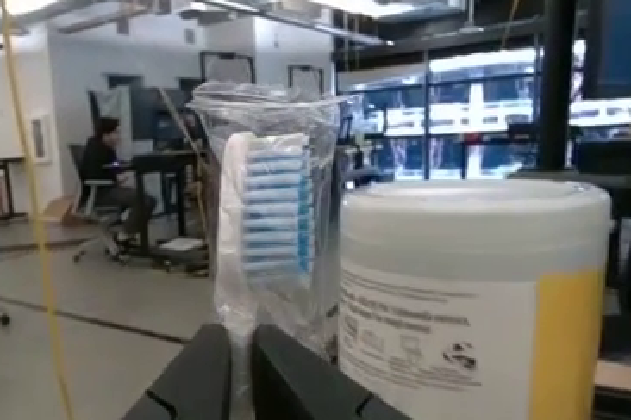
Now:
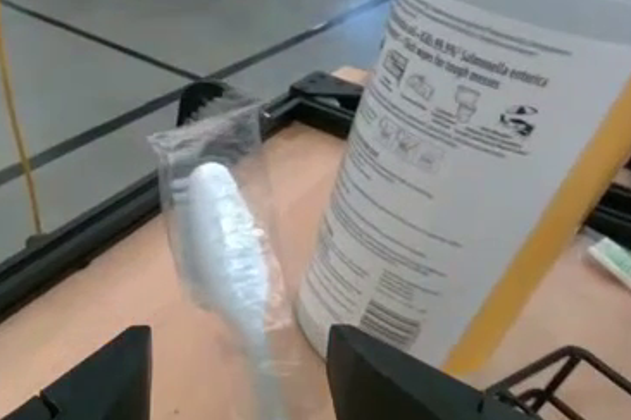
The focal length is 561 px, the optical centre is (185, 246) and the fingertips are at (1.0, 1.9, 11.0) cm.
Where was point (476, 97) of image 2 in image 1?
[417, 342]
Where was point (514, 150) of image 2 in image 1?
[468, 383]
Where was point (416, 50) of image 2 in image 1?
[359, 312]
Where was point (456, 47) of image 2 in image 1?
[386, 305]
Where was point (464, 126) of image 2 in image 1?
[417, 368]
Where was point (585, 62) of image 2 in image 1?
[491, 300]
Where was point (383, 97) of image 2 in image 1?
[349, 354]
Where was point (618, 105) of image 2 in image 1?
[540, 329]
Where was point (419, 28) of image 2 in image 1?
[356, 294]
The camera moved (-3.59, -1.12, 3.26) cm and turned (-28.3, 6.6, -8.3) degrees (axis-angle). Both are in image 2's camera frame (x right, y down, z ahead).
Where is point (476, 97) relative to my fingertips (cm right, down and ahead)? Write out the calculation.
Match in image 1: (417, 342)
Lens distortion: small
Corrected for the turn = (417, 342) rotated by (28.3, -6.6, 8.3) degrees = (353, 88)
Parallax in x = 353 - 476 = -123 px
Pixels from centre = 353 - 185 = 168 px
Depth = (focal length × move right - pixels from centre × move ahead) / parallax = (561 × (-3.59) - 168 × 3.26) / (-123) = (-2013.99 - 547.68) / (-123) = -2561.67 / (-123) = 20.8 cm
Right of the camera = (x - centre x) × depth / focal length = (476 - 185) × 20.8 / 561 = 10.8 cm
Down from the camera = (y - centre y) × depth / focal length = (97 - 246) × 20.8 / 561 = -5.5 cm
Offset = (right, down, depth) - fingertips = (10.8, -5.5, 20.8) - (1.0, 1.9, 11.0) = (9.8, -7.4, 9.8) cm
Between the fingers? no
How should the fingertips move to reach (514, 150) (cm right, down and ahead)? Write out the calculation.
Match in image 1: (468, 383)
Lens distortion: small
Corrected for the turn = (468, 383) rotated by (28.3, -6.6, 8.3) degrees = (386, 134)
Parallax in x = 386 - 514 = -128 px
Pixels from centre = 386 - 185 = 201 px
Depth = (focal length × move right - pixels from centre × move ahead) / parallax = (561 × (-3.59) - 201 × 3.26) / (-128) = (-2013.99 - 655.26) / (-128) = -2669.25 / (-128) = 20.9 cm
Right of the camera = (x - centre x) × depth / focal length = (514 - 185) × 20.9 / 561 = 12.3 cm
Down from the camera = (y - centre y) × depth / focal length = (150 - 246) × 20.9 / 561 = -3.6 cm
Offset = (right, down, depth) - fingertips = (12.3, -3.6, 20.9) - (1.0, 1.9, 11.0) = (11.3, -5.5, 9.9) cm
Between the fingers? no
